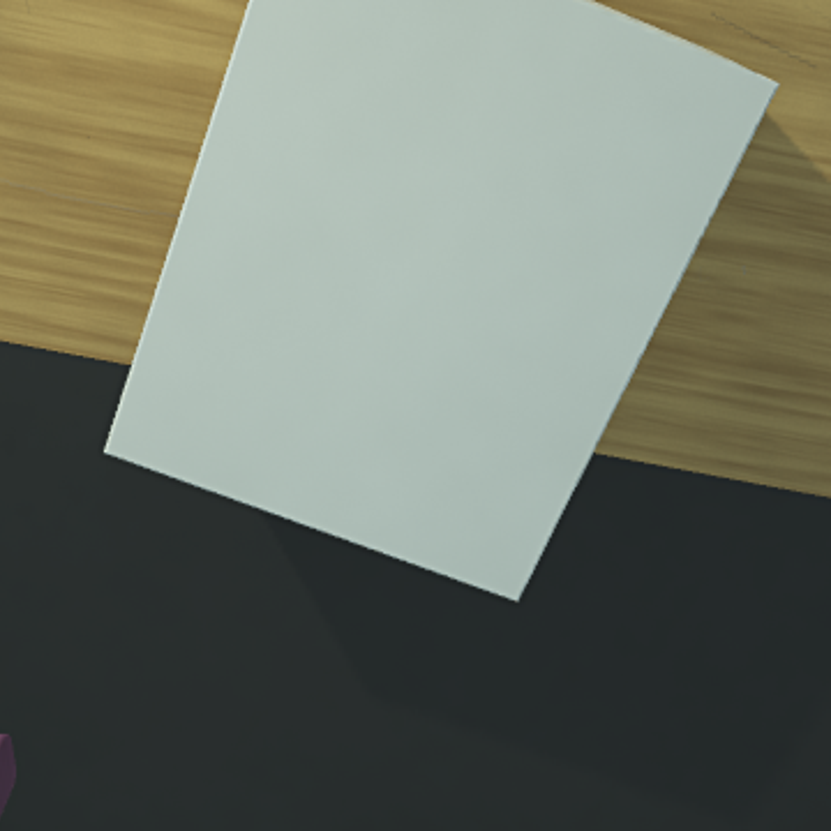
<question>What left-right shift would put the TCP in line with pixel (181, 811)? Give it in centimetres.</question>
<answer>Something like 8.7 cm to the left.</answer>
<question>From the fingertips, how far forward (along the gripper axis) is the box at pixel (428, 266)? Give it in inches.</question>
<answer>Approximately 6.5 in.</answer>
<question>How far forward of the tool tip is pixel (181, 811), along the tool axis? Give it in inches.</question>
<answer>Close to 9.7 in.</answer>
